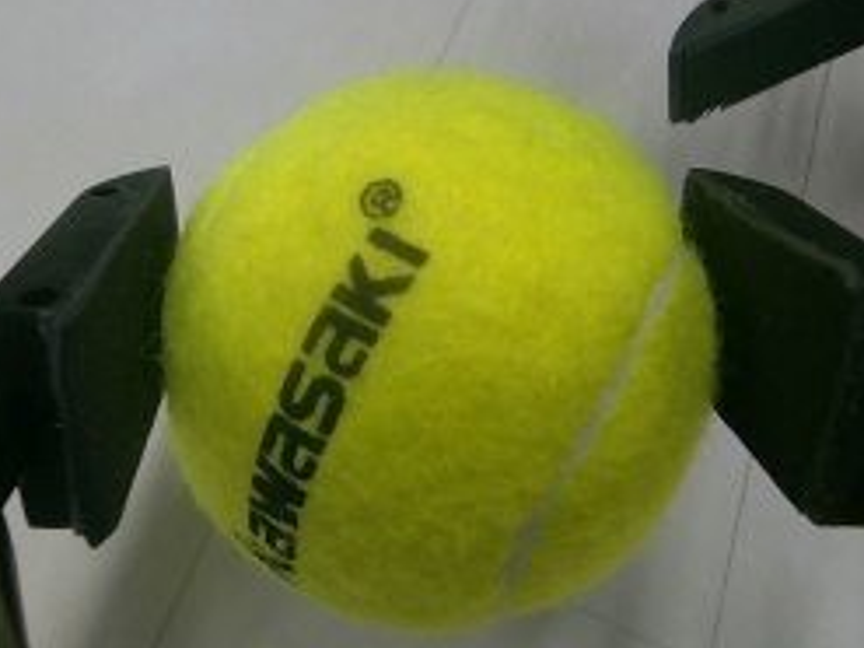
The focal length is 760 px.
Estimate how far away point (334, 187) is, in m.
0.066
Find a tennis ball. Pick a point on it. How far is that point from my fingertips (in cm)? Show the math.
Where the fingertips would meet: pixel (410, 254), depth ≈ 10.8 cm
Tennis ball: pixel (435, 320), depth ≈ 6.1 cm
Forward = object depth − fingertip depth = 6.1 − 10.8 = -4.7 cm
Right of the fingertips ≈ 0.0 cm
Down from the fingertips ≈ 0.7 cm
Straight-line distance = √(forward² + right² + down²) = √((-4.7)² + 0.0² + 0.7²) = 4.8 cm
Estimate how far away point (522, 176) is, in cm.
6.5
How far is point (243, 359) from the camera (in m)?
0.066
